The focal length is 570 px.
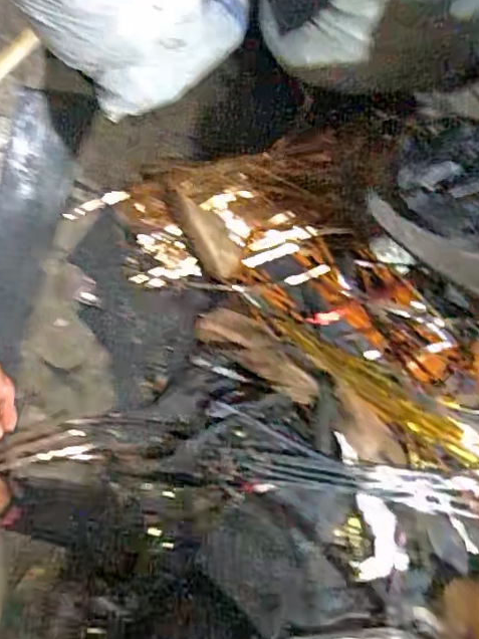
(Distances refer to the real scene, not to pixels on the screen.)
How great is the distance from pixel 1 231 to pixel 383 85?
878 mm

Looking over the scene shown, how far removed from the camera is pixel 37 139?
1197 mm

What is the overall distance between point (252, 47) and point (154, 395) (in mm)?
761

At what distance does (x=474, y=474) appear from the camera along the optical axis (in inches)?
44.77

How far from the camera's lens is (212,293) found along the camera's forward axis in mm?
1159

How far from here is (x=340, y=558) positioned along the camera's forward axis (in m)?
1.09

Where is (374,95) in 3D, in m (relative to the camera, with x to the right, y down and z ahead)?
(0.296, -0.495, 1.215)

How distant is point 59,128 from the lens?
3.975 ft

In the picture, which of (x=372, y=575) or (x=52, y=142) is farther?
(x=52, y=142)

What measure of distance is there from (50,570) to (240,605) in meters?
0.30

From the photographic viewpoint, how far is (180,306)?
114.8 centimetres

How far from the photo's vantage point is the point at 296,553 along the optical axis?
108.6 centimetres

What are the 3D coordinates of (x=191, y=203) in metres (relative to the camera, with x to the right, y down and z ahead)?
(-0.102, -0.253, 1.185)

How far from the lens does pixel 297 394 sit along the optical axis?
1.10 m

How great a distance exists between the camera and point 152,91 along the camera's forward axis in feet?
4.00

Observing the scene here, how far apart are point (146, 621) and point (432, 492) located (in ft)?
1.65

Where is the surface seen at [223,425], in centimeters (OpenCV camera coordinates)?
(-3.8, 16.1, 109.4)

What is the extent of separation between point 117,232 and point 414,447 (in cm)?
65.5

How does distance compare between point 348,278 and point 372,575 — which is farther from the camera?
point 348,278

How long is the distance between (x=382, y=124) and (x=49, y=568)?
1036 millimetres

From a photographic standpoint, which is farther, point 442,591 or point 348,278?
point 348,278
